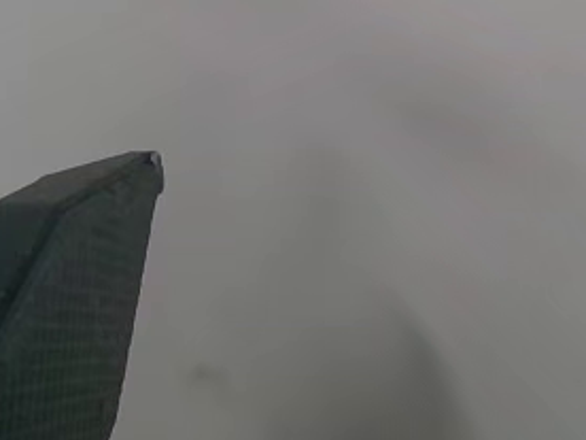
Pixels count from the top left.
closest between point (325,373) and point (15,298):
point (15,298)
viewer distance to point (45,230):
75 millimeters
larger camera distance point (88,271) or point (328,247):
point (328,247)
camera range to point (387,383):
139 millimeters
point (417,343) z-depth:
142 millimeters
